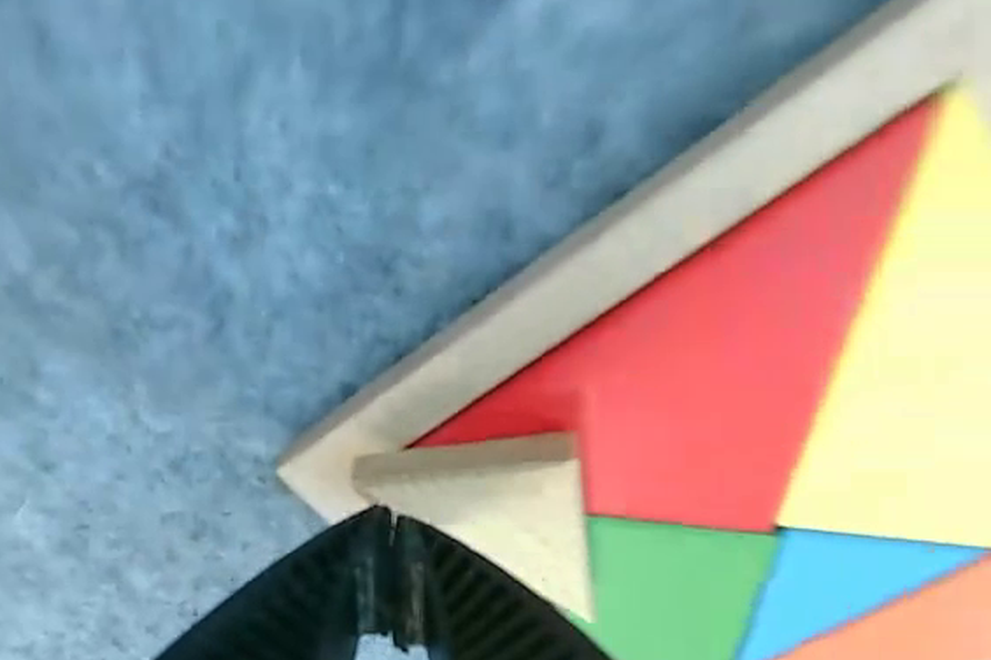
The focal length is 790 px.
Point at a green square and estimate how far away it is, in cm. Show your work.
Location: (677, 587)
Opposite edges: (595, 590), (754, 606)
Span in the image = sqrt((754 - 595)**2 + (606 - 590)**2) = 160 px
Real span ~ 2.8 cm
Distance = focal length * real span / span in the image = 790 * 2.8 / 160 = 13.8 cm
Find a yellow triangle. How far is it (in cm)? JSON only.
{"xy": [895, 459], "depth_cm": 12.4}
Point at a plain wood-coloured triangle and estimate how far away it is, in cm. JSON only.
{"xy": [506, 497], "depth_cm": 12.2}
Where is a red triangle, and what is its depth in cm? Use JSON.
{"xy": [688, 392], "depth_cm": 12.0}
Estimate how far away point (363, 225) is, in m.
0.119
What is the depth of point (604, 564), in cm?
13.7
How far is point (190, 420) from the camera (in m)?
0.138
